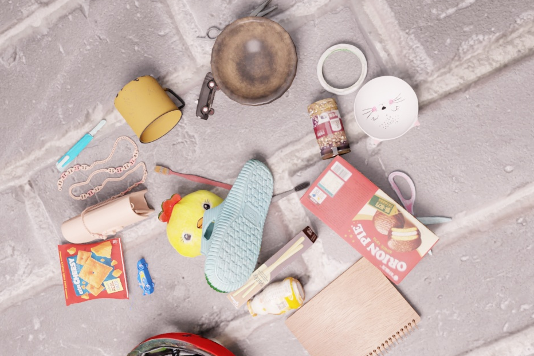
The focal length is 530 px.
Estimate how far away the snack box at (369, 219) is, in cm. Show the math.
Endpoints: (319, 175), (419, 261)
True span ~ 24.3 cm
Span in pixels = sqrt((419 - 319)**2 + (261 - 175)**2) = 132 px
Depth = focal length * true span / span in pixels = 530 * 24.3 / 132 = 97.6 cm
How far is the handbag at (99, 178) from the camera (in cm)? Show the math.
Endpoints: (63, 222), (146, 180)
True span ~ 18.5 cm
Span in pixels = sqrt((146 - 63)**2 + (222 - 180)**2) = 93 px
Depth = focal length * true span / span in pixels = 530 * 18.5 / 93 = 105.4 cm
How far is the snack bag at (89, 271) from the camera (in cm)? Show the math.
Endpoints: (62, 275), (124, 267)
True span ~ 13.2 cm
Span in pixels = sqrt((124 - 62)**2 + (275 - 267)**2) = 63 px
Depth = focal length * true span / span in pixels = 530 * 13.2 / 63 = 111.0 cm
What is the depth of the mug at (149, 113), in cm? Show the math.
Endpoints: (131, 80), (168, 132)
True span ~ 12.5 cm
Span in pixels = sqrt((168 - 131)**2 + (132 - 80)**2) = 64 px
Depth = focal length * true span / span in pixels = 530 * 12.5 / 64 = 103.5 cm
